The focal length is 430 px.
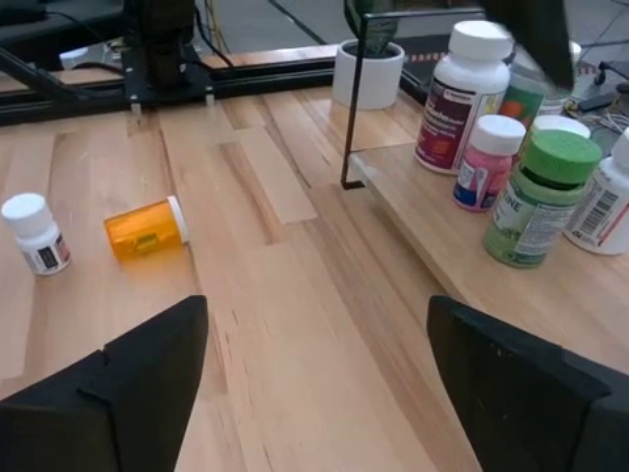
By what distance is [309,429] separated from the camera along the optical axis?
28.1 cm

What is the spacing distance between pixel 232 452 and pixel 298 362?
78 millimetres

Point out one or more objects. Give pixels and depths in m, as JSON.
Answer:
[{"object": "pink-labelled bottle", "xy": [484, 163], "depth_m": 0.363}, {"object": "barcode", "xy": [615, 207], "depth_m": 0.335}, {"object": "green-capped bottle", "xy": [541, 194], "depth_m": 0.304}]

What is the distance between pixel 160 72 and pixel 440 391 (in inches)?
21.12

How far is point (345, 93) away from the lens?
2.085ft

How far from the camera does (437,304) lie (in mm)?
105

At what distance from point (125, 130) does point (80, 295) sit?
0.288 metres

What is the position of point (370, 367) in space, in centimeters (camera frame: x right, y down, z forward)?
(4.1, 9.8, 31.9)

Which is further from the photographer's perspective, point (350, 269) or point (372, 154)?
point (372, 154)

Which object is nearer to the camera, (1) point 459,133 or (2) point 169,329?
(2) point 169,329

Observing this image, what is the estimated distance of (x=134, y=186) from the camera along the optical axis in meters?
0.465

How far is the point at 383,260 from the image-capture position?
15.97 inches

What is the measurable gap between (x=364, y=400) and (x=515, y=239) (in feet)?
0.543

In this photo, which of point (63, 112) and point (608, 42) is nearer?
point (63, 112)

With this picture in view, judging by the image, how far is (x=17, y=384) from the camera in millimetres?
284

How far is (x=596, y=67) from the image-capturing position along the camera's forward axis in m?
2.950

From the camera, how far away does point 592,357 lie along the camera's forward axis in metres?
0.289

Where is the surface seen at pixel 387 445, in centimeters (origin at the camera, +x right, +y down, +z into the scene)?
(4.7, 13.5, 27.8)
